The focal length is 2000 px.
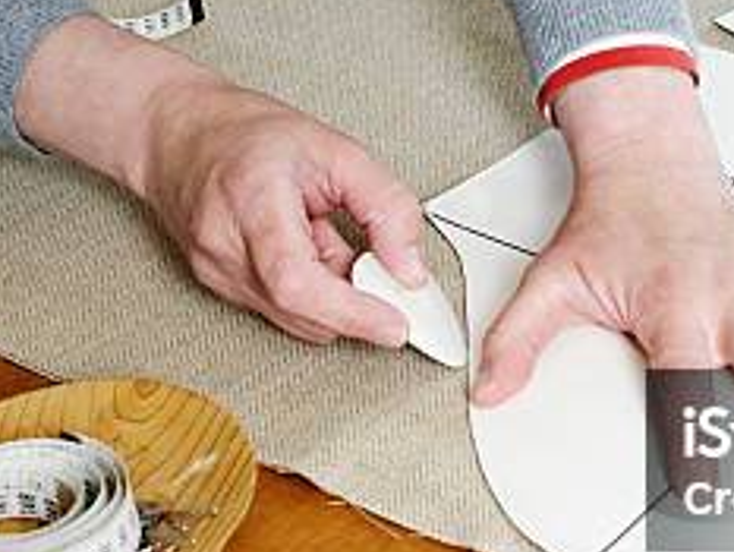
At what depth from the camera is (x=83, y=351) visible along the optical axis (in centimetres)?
93

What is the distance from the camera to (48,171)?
41.6 inches

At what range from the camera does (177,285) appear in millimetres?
964

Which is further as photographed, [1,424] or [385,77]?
[385,77]

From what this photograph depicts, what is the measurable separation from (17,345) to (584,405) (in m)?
0.27

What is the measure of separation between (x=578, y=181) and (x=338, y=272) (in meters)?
0.13

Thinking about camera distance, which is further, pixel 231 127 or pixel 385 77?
pixel 385 77

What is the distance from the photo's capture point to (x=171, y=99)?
942 millimetres

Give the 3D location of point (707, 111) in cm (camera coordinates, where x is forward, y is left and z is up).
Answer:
(104, -18, 9)

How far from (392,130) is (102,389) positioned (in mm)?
286

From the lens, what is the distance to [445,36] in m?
1.15

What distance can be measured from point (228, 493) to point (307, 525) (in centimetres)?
5

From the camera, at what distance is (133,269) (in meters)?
0.98

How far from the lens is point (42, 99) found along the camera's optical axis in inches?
37.8

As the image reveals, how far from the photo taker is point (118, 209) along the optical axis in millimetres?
1022

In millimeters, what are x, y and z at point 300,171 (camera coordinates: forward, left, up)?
(899, 30, 47)

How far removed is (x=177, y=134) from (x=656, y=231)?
23 cm

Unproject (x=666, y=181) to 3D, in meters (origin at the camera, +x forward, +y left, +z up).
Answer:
(0.91, -0.14, 0.04)

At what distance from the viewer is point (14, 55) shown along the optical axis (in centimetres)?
96

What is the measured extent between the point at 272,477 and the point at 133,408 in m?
0.07
